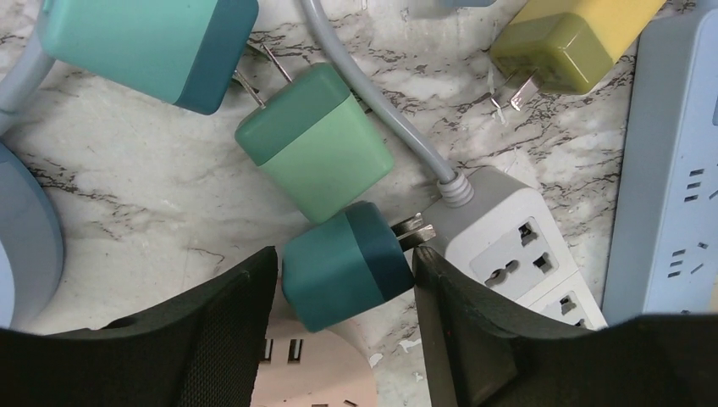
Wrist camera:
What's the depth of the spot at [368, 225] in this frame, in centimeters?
around 14.0cm
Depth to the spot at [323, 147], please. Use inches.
around 5.0in
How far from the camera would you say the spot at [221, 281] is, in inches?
around 4.1in
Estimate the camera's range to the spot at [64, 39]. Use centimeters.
around 9.0cm
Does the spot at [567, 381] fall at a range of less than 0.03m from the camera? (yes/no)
no
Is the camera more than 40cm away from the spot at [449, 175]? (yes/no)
no
